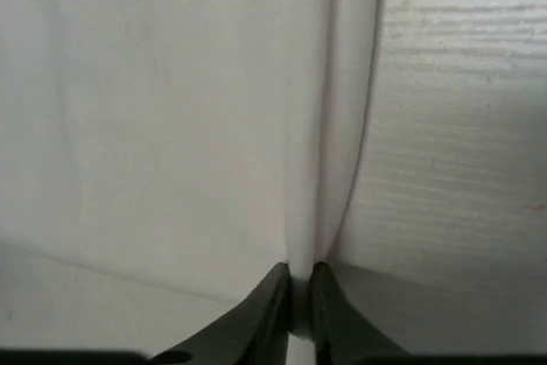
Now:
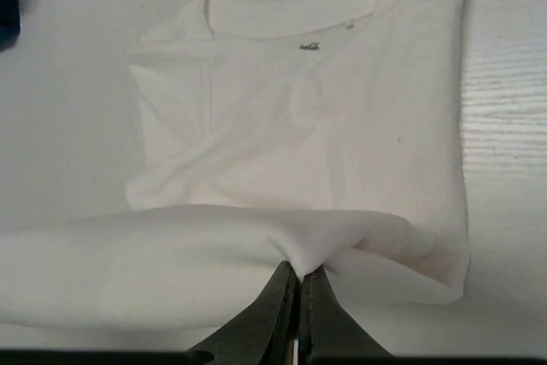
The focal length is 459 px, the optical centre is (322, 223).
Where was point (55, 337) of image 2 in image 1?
out of view
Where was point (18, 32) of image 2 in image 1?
out of view
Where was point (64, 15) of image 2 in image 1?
out of view
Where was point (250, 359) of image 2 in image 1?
on the gripper
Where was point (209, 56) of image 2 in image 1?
out of view
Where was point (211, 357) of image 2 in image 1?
on the gripper
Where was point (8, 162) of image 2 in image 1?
out of view
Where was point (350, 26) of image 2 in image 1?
out of view
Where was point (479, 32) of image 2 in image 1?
out of view
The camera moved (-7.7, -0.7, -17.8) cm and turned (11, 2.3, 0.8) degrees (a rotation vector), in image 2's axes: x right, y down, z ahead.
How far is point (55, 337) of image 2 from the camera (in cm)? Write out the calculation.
In image 1: out of view, so can't triangulate
Estimated depth ≈ 47.6 cm
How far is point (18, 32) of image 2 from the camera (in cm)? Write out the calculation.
In image 1: out of view, so can't triangulate
Estimated depth ≈ 46.1 cm
